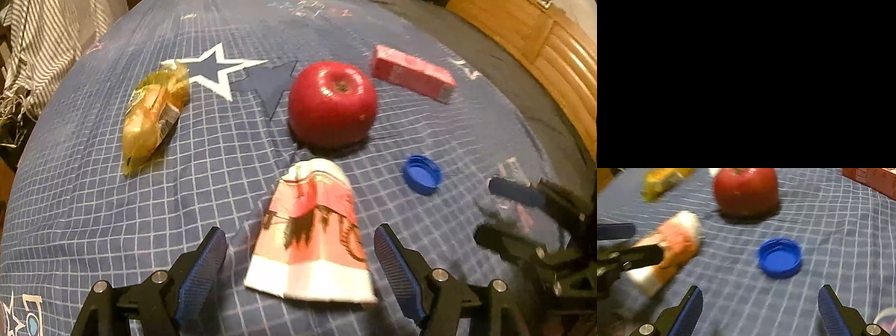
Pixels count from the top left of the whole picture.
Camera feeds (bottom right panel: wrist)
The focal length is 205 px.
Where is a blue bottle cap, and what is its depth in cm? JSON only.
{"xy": [780, 257], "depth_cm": 17.5}
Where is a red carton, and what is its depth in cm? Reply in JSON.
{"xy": [886, 178], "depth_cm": 20.6}
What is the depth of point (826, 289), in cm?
10.6
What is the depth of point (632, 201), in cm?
30.5
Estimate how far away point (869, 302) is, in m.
0.132
